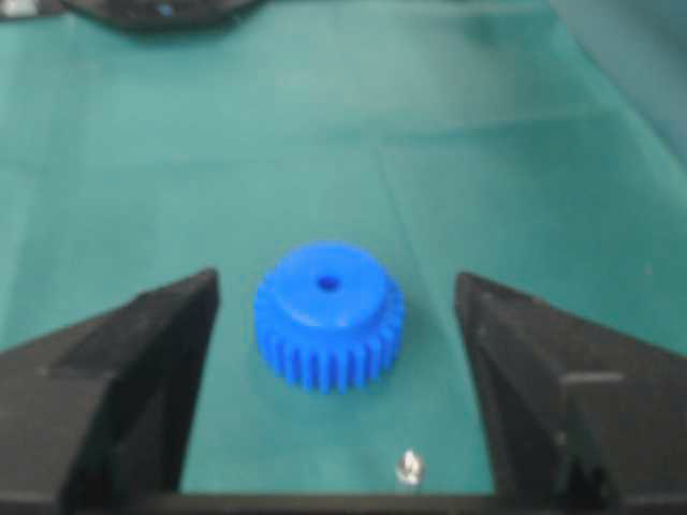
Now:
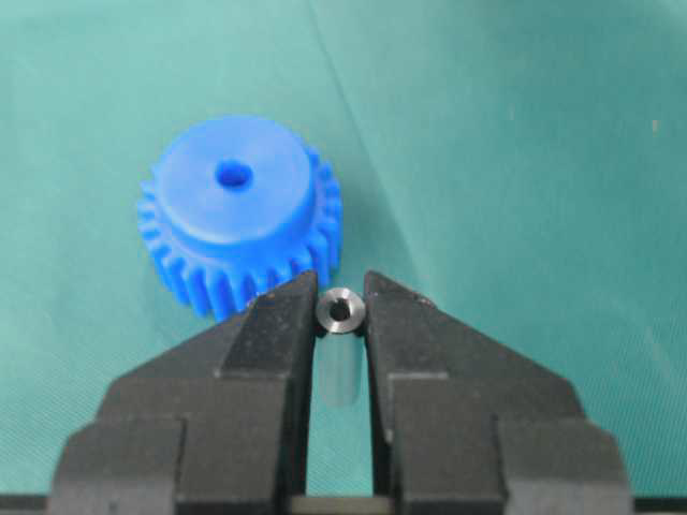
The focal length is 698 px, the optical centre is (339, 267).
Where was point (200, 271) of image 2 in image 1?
[297, 349]
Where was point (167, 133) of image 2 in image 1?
[271, 252]
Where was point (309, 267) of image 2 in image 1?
[378, 354]
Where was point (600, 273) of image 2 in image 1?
hidden
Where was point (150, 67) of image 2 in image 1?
[260, 204]
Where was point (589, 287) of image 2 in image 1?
hidden
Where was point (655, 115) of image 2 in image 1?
[649, 268]
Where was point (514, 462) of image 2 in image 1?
on the gripper
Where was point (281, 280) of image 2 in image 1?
[357, 360]
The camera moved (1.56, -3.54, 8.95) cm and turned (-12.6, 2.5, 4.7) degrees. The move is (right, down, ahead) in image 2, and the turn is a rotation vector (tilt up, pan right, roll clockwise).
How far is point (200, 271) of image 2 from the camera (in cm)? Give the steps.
Match in image 1: (297, 349)
Lens distortion: small
Without the rotation = (297, 349) rotated by (12.6, -2.5, -4.7) degrees = (267, 199)
Parallax in y = 199 - 271 = -72 px
Pixels from centre = 199 - 267 = -68 px
Depth = (focal length · move down - pixels from centre · move ahead) / parallax = (698 · (-3.54) - (-68) · 8.95) / (-72) = (-2470.92 - (-608.6)) / (-72) = -1862.32 / (-72) = 25.9 cm
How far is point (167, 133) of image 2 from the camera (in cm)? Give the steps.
Match in image 1: (271, 252)
Lens distortion: small
Without the rotation = (271, 252) rotated by (12.6, -2.5, -4.7) degrees = (230, 102)
Parallax in x = 230 - 167 = 63 px
Pixels from centre = 230 - 339 = -109 px
Depth = (focal length · move right - pixels from centre · move ahead) / parallax = (698 · 1.56 - (-109) · 8.95) / 63 = (1088.88 - (-975.55)) / 63 = 2064.43 / 63 = 32.8 cm
